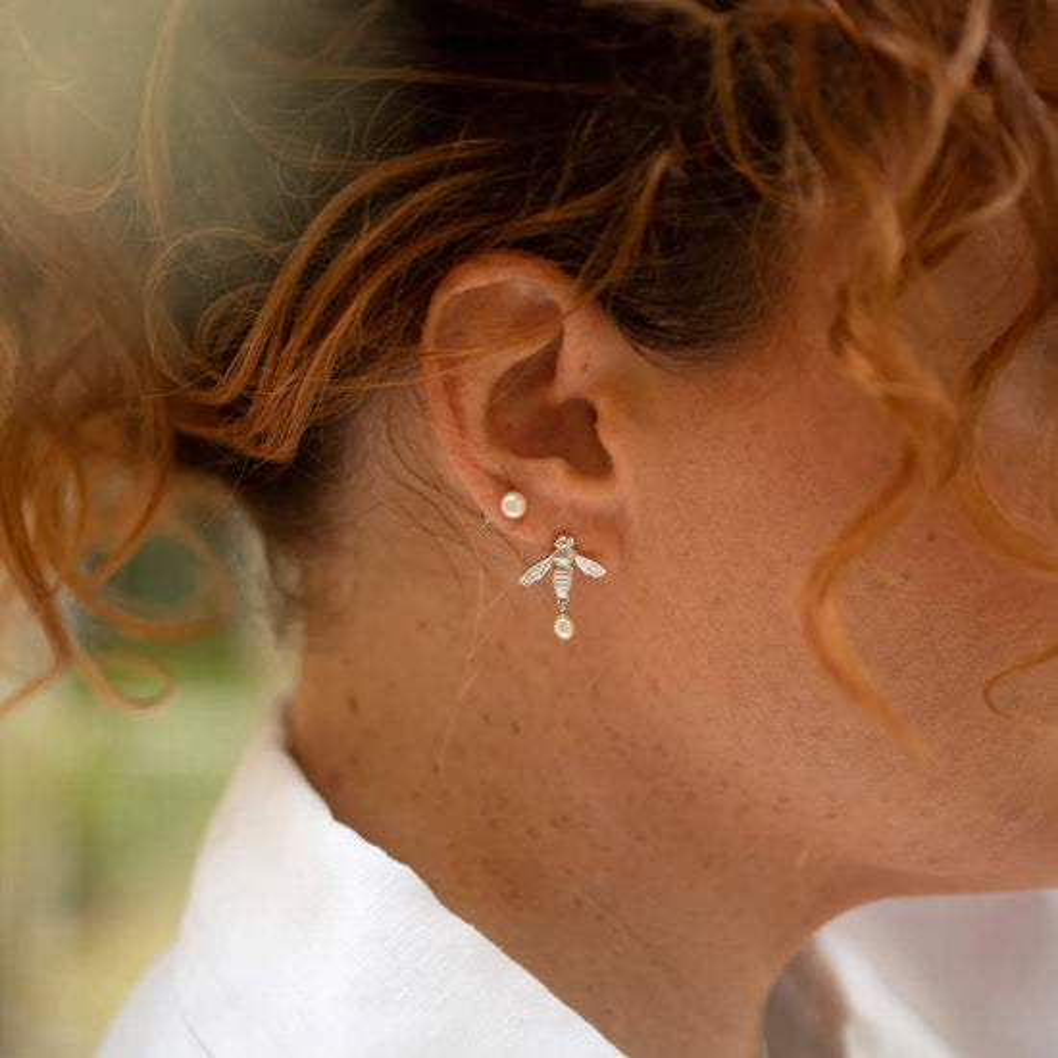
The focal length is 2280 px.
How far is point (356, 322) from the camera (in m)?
0.422
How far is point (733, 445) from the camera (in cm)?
42.1
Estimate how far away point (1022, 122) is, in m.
0.378
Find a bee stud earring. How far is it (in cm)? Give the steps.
Location: (562, 578)
Edges: (558, 637), (564, 533)
Span in pixels = √((564 − 558)² + (637 − 533)²) = 104 px
Physical span ≈ 2.0 cm
Depth = focal length × physical span / span in pixels = 2280 × 2.0 / 104 = 43.8 cm
